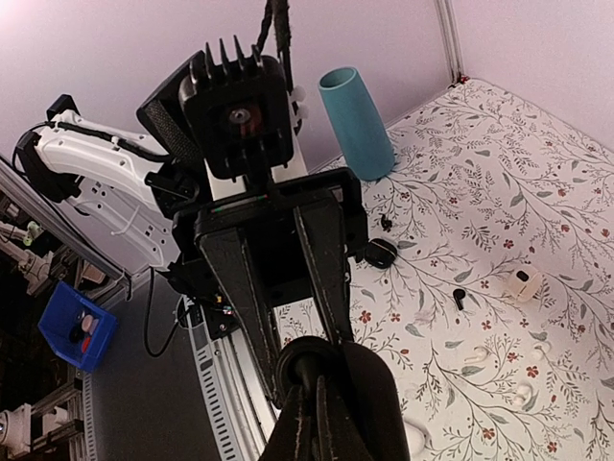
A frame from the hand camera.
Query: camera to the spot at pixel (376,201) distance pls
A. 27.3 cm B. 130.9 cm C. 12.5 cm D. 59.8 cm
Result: D. 59.8 cm
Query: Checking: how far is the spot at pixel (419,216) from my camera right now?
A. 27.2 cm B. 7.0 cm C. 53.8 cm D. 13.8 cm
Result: C. 53.8 cm
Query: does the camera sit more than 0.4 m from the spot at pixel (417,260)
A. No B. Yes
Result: B. Yes
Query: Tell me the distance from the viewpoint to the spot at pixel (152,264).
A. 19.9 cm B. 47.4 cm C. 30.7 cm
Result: B. 47.4 cm
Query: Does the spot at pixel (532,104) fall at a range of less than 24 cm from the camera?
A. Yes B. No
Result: B. No
